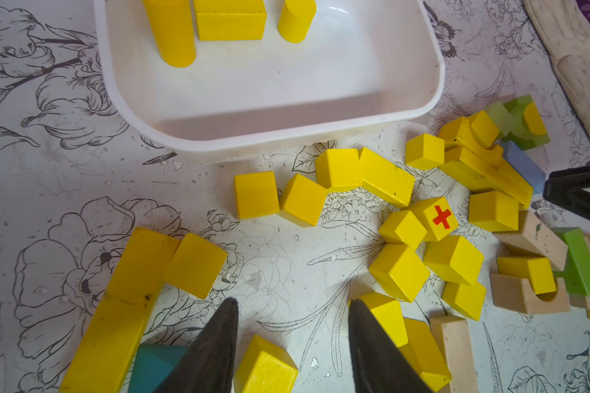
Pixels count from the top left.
depth from camera for the loose yellow cube seen at <264, 369>
=> ~6.0 in
how far ahead of the gripper tips is the red-cross cube seen at <437, 218> along its axis
=> ~4.4 in
Are my finger tips less than 2 in off from the teal block seen at <152, 364>? Write 1 for yes and 0 for no.
=> 0
The white tub seen at <260, 139> sits on which side of the fingers, left or right?
=> Left
What direction, left or right, puts the gripper in line with the red-cross cube seen at <437, 218>?
=> Right
Test item: indicate whether the loose yellow cube seen at <264, 369> is located left or right of the gripper.
=> Left
Find how much the loose yellow cube seen at <264, 369> is above or below the end effector axis, per the wrist camera.
=> Down: 3.3 in
